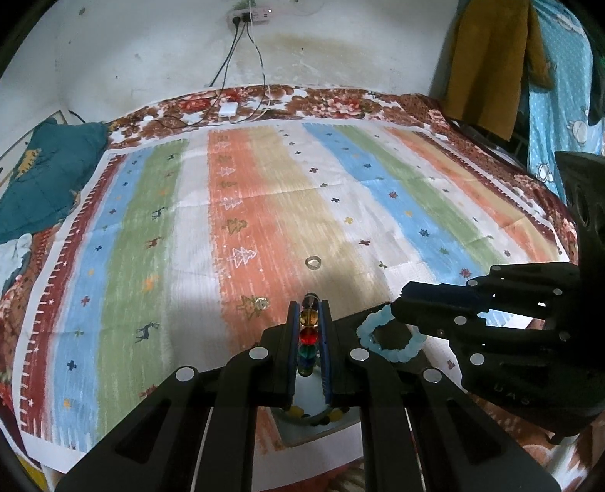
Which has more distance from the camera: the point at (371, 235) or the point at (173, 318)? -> point at (371, 235)
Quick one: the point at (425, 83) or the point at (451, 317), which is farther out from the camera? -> point at (425, 83)
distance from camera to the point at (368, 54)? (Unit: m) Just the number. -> 0.884
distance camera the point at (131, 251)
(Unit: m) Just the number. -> 0.320
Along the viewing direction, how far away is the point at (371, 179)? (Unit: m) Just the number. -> 0.514
